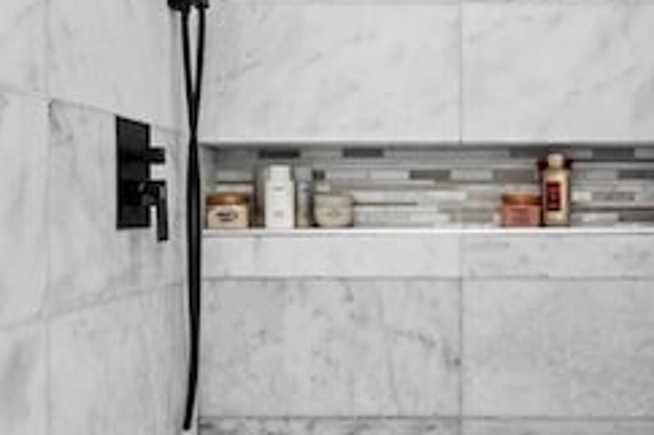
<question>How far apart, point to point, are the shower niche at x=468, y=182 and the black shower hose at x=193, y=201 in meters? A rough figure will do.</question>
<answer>roughly 0.7 m</answer>
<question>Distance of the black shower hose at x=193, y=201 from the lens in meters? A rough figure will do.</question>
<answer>roughly 2.7 m</answer>
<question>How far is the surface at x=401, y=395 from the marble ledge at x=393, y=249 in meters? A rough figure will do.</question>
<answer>roughly 0.3 m</answer>
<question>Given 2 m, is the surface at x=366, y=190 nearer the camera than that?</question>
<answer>no</answer>
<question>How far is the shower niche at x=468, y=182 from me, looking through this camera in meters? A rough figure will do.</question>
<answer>roughly 2.9 m</answer>
